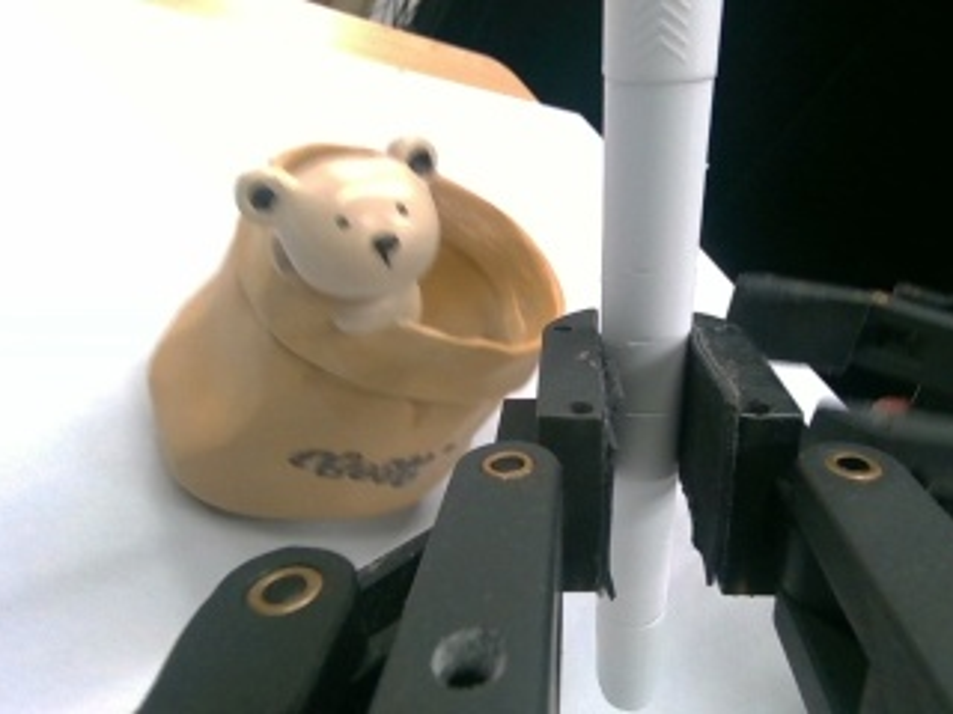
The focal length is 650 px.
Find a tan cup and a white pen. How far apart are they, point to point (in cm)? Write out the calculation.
Tan cup: pixel (320, 420), depth ~ 14.1 cm
White pen: pixel (662, 34), depth ~ 8.1 cm
Gap across the image ~ 8.6 cm
Depth gap = 14.1 - 8.1 = 6.0 cm
Total distance = sqrt(gap across the image**2 + depth gap**2) = sqrt(8.6**2 + 6.0**2) = 10.5 cm
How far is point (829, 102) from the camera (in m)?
1.05
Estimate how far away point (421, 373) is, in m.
0.14
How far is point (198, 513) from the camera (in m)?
0.16
